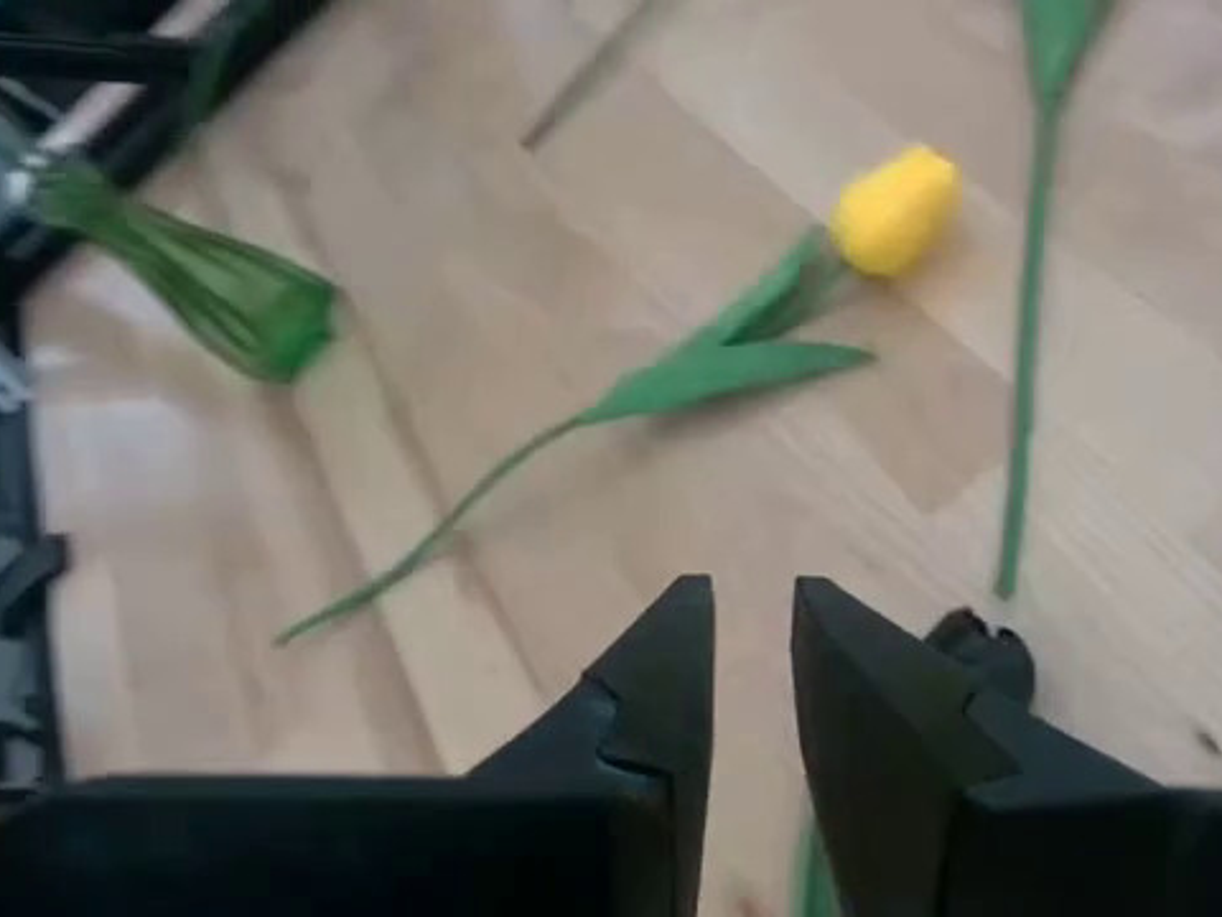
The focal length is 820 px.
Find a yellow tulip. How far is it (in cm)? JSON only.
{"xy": [899, 199], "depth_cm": 26.7}
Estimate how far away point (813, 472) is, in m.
0.280
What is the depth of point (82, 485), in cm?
47.3
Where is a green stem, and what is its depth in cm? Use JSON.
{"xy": [418, 556], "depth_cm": 34.0}
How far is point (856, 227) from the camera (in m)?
0.274
